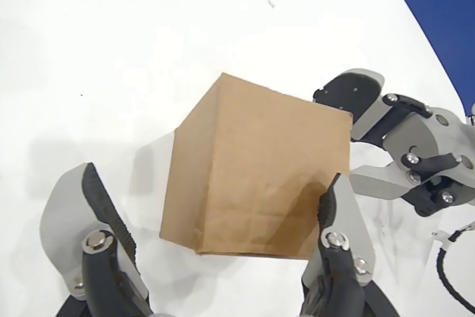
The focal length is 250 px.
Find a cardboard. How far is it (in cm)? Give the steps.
Position in the image: (254, 157)
Endpoints: (229, 254), (280, 93)
Span in the image = √((280 − 229)² + (254 − 93)²) = 169 px
Actual span ≈ 8.1 cm
Distance = focal length × actual span ÷ span in the image = 250 × 8.1 ÷ 169 = 12.0 cm
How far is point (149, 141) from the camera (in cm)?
17.6
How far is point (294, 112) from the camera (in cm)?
12.7
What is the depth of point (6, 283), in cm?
12.8
